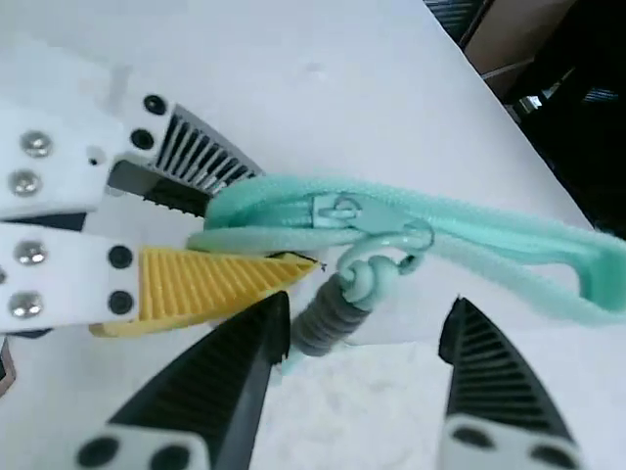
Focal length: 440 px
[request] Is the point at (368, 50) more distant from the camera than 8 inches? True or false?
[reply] True
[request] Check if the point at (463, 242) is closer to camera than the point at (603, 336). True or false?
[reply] True
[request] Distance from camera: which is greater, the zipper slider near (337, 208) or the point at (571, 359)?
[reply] The point at (571, 359)
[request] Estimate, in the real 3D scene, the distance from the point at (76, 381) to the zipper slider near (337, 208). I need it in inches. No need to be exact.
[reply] 9 inches
